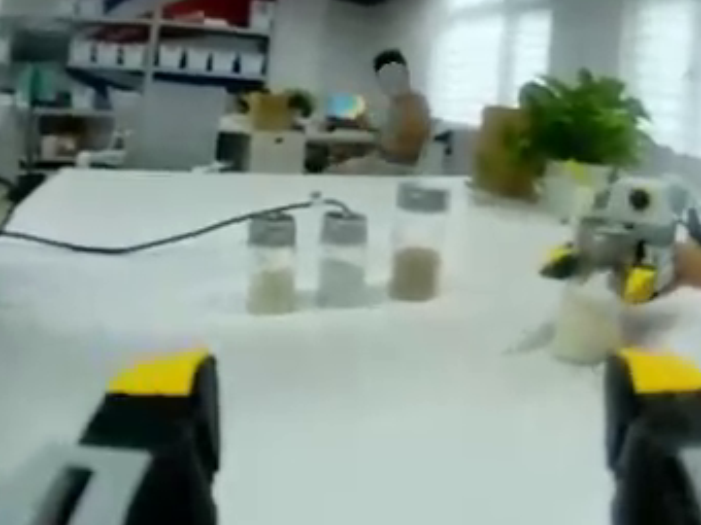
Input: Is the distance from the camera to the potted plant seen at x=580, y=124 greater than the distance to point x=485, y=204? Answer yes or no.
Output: no
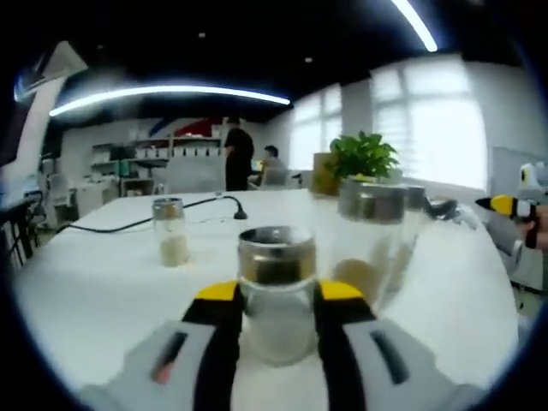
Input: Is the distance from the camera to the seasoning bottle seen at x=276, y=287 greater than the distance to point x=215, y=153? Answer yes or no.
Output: no
